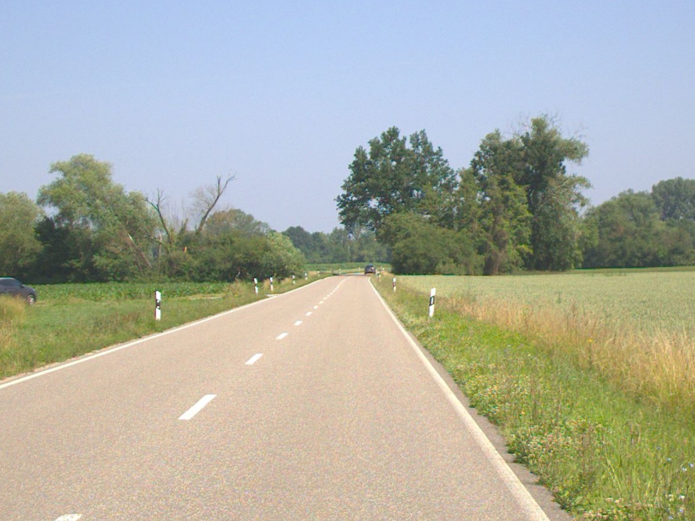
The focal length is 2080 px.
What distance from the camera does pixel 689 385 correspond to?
71.9 feet

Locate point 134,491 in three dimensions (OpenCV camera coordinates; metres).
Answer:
(-1.44, 1.55, 14.04)

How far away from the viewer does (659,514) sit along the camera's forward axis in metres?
11.1

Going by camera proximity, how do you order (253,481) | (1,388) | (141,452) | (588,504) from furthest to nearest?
(1,388) > (141,452) > (253,481) > (588,504)

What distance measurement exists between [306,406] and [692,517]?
515 inches

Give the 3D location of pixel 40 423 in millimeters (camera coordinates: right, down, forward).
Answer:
(-2974, 1563, 20100)

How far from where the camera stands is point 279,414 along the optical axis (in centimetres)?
2118

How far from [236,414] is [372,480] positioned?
21.2 feet

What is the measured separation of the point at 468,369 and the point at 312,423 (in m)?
10.00

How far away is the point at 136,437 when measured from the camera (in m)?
18.4

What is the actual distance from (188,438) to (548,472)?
4.17 m

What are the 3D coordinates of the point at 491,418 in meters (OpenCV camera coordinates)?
(1.42, 1.55, 20.36)

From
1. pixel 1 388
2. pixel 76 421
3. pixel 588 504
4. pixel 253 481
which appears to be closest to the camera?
pixel 588 504

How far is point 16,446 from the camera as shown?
17.5m

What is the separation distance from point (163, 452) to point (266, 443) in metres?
1.17

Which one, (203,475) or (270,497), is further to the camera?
(203,475)

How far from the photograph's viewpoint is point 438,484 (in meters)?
14.5

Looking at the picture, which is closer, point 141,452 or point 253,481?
point 253,481

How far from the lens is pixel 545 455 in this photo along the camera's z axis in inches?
622

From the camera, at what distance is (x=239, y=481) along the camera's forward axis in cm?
1471

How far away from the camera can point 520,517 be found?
12.7 metres

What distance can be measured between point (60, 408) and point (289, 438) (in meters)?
4.54

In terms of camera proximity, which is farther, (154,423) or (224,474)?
(154,423)
